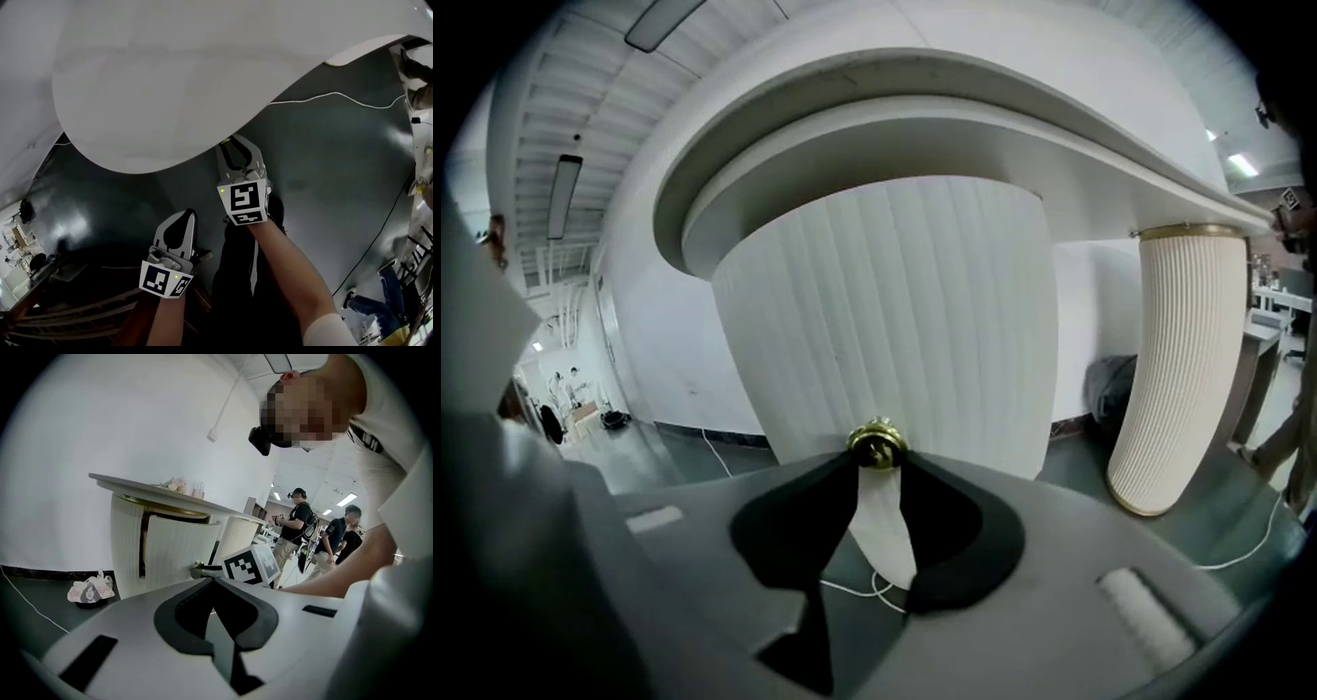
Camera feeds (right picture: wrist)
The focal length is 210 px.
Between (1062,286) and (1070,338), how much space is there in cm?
18.1

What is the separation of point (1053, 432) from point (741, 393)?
144.7 cm

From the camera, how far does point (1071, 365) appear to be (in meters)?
0.581

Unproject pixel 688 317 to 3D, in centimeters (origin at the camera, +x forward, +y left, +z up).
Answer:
(87.7, 101.8, 17.8)

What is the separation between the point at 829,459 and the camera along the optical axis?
0.311ft

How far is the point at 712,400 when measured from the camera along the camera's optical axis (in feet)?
3.345

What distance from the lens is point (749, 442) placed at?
3.428 feet

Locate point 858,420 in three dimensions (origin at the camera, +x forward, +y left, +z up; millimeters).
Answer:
(107, 11, -37)

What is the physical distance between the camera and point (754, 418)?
978mm

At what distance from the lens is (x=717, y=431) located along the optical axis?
110.1 centimetres

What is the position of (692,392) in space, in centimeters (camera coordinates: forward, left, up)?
(104.6, 117.9, -25.9)

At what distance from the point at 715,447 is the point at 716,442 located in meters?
0.053

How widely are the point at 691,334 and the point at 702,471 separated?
788 mm

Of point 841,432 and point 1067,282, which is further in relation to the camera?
point 1067,282

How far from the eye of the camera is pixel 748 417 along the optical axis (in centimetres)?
98.5

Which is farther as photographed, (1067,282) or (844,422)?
(1067,282)

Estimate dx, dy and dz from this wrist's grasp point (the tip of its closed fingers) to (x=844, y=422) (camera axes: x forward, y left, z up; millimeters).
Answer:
(3, 12, 13)

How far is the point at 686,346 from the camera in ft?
3.093

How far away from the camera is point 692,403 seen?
1087mm

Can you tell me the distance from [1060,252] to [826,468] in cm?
78.6

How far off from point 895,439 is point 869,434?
14mm

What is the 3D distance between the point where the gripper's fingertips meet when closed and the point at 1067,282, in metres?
0.775
